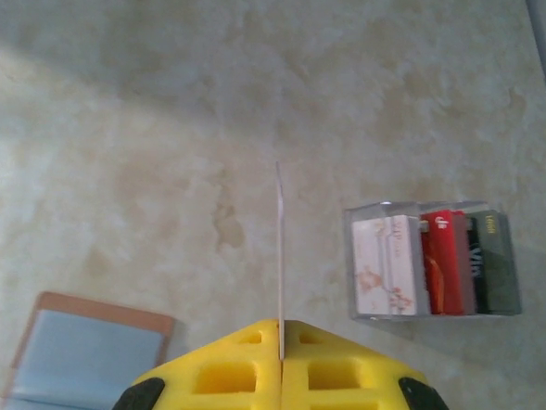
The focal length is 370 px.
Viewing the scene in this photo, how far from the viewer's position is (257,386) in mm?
63

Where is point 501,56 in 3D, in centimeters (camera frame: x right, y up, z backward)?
(29.8, 19.4, -46.5)

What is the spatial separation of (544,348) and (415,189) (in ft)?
0.72

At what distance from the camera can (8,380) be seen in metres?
0.27

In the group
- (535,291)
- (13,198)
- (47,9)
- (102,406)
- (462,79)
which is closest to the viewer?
(102,406)

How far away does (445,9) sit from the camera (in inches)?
18.11

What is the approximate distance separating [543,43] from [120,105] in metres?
0.55

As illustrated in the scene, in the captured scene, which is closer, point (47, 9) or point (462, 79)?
point (47, 9)

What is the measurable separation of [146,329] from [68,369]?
0.06m

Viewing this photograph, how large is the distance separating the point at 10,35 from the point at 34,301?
0.24m

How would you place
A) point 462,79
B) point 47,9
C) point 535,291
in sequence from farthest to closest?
point 462,79, point 535,291, point 47,9

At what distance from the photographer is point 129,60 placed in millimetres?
350

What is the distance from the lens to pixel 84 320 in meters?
0.29

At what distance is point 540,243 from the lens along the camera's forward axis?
0.41 metres

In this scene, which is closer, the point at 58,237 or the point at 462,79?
the point at 58,237

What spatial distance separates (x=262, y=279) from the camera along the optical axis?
0.33m

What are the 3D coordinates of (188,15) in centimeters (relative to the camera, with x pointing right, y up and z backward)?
(-8.8, 19.7, -37.5)

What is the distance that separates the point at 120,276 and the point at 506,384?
0.39 meters

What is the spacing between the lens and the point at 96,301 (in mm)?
296

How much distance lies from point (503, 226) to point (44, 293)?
1.257 feet

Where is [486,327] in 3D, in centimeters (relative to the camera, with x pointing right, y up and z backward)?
(22.2, -12.8, -37.5)

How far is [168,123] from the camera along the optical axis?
345mm

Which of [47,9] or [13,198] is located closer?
[13,198]
